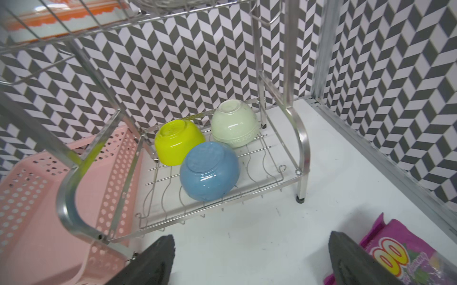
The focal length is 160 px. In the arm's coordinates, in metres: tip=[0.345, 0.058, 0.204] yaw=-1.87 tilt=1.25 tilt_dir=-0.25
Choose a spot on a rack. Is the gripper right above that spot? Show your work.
Rack: at (302, 148)
Going straight down, the gripper lands at: (254, 284)
Gap right in the image ≈ 0.084 m
Gap up in the image ≈ 0.122 m
Image right, in the arm's axes = (cos(yaw), sin(yaw)) = (cos(-1.87), sin(-1.87)) = (-0.295, -0.956)
Image up, in the arm's axes = (-sin(yaw), cos(yaw)) = (0.956, -0.295)
Move = gap right × image right + gap up × image up = 0.084 × (-0.295, -0.956) + 0.122 × (0.956, -0.295) = (0.092, -0.116) m
Target = tip + move = (0.345, 0.058) + (0.092, -0.116) = (0.437, -0.058) m
Distance to move = √(0.092² + (-0.116)²) = 0.148 m
Lined up (within 0.02 m)? 0.148 ≥ 0.02, so no
